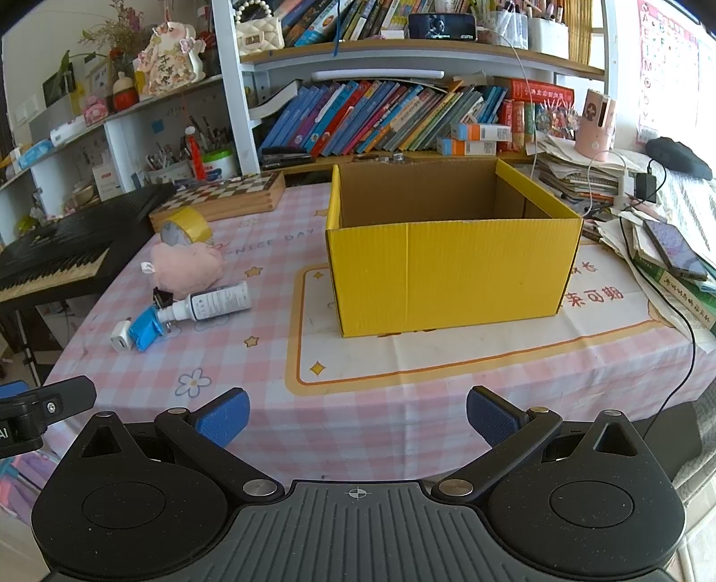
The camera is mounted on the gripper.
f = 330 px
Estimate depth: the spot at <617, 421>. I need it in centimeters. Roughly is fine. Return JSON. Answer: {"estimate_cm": 7}
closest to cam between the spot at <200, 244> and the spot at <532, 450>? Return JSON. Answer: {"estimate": "spot at <532, 450>"}
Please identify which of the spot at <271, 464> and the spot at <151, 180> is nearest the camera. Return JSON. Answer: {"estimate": "spot at <271, 464>"}
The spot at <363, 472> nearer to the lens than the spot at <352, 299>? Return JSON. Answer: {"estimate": false}
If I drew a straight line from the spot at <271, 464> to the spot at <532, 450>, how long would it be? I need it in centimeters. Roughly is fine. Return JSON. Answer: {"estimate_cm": 33}
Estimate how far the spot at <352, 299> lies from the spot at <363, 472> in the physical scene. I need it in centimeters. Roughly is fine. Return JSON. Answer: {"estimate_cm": 20}
